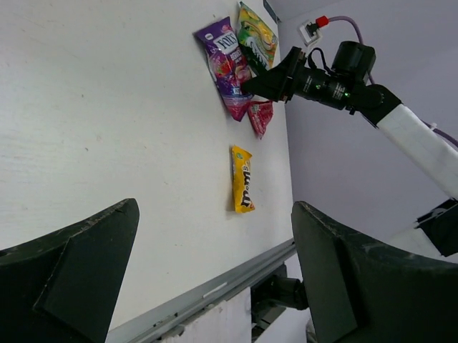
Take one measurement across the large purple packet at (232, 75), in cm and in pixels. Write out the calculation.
Actual size ≈ 16.9 cm
Opposite edges: (211, 24), (246, 109)
Apparent size = √((246 − 211)² + (109 − 24)²) = 92 px
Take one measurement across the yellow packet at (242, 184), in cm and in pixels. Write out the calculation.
Actual size ≈ 12.5 cm
Opposite edges: (240, 148), (244, 212)
Apparent size = √((244 − 240)² + (212 − 148)²) = 64 px
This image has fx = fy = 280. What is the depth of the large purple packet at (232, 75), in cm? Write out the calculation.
Depth = focal length × actual size ÷ apparent size = 280 × 16.9 ÷ 92 = 51.4 cm
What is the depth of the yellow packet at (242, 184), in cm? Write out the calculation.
Depth = focal length × actual size ÷ apparent size = 280 × 12.5 ÷ 64 = 54.7 cm
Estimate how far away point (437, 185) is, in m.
0.47
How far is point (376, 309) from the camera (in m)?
0.07
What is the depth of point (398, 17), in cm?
77.2
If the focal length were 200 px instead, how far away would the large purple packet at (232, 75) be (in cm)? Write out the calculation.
Depth = focal length × actual size ÷ apparent size = 200 × 16.9 ÷ 92 = 36.7 cm
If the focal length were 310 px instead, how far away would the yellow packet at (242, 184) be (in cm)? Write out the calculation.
Depth = focal length × actual size ÷ apparent size = 310 × 12.5 ÷ 64 = 60.5 cm
